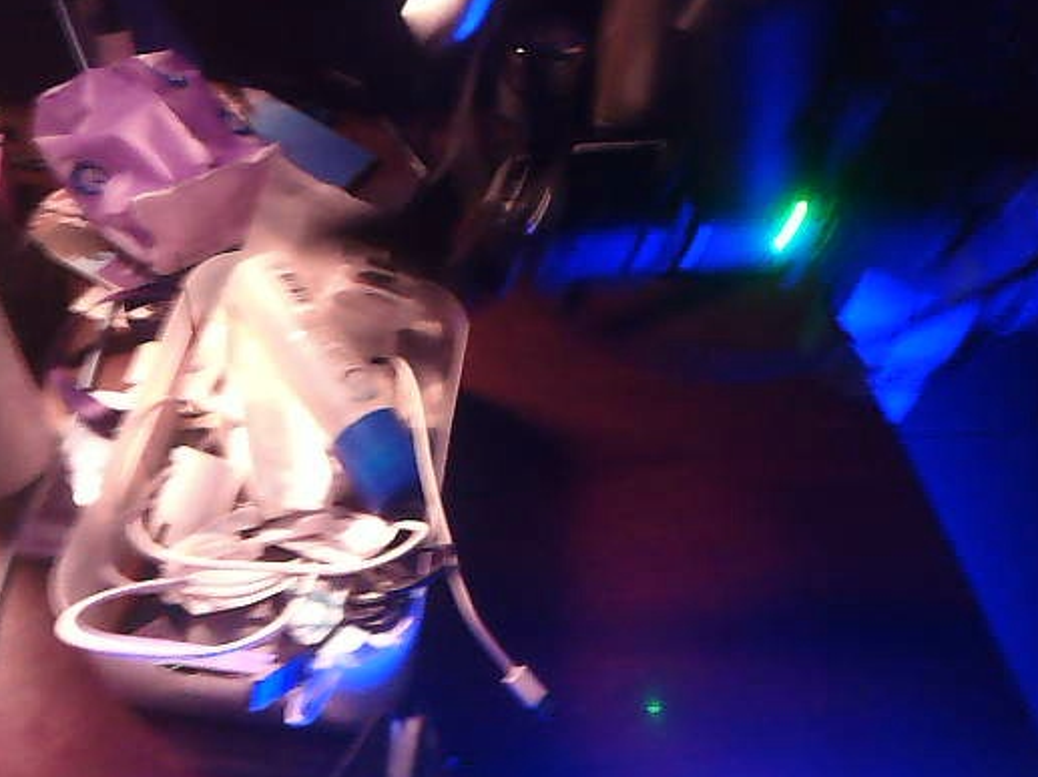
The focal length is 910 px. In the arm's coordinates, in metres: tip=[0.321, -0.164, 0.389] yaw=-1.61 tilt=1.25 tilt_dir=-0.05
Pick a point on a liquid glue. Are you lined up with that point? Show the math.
Liquid glue: at (316, 366)
Spot straight below the gripper: below the image
Gap right in the image ≈ -0.070 m
Gap up in the image ≈ 0.270 m
Image right, in the arm's axes = (cos(yaw), sin(yaw)) = (cos(-1.61), sin(-1.61)) = (-0.039, -0.999)
Image up, in the arm's axes = (-sin(yaw), cos(yaw)) = (0.999, -0.039)
Move = gap right × image right + gap up × image up = -0.070 × (-0.039, -0.999) + 0.270 × (0.999, -0.039) = (0.272, 0.059) m
Goal = tip + move = (0.321, -0.164) + (0.272, 0.059) = (0.593, -0.105) m
Distance to move = √(0.272² + 0.059²) = 0.278 m
Lined up (within 0.02 m)? 0.278 ≥ 0.02, so no
